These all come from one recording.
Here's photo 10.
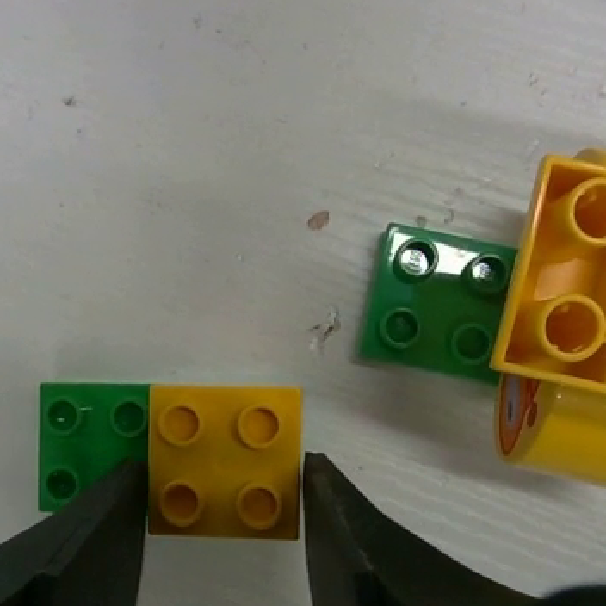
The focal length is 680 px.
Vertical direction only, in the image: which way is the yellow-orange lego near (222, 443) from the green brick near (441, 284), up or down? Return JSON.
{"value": "down"}
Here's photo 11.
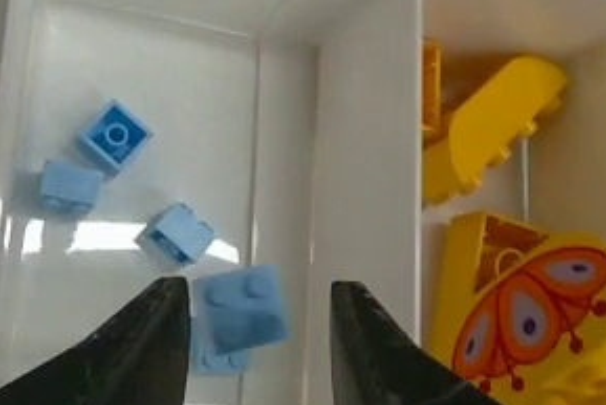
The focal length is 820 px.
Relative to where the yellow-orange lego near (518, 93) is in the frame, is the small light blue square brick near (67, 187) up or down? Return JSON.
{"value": "down"}
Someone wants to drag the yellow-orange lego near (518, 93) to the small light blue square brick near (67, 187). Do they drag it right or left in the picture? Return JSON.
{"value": "left"}
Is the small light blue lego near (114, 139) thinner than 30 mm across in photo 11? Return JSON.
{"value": true}
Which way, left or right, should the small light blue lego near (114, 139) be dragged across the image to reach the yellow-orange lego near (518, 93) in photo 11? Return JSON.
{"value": "right"}
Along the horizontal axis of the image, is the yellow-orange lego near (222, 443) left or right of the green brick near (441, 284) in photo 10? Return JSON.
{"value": "left"}
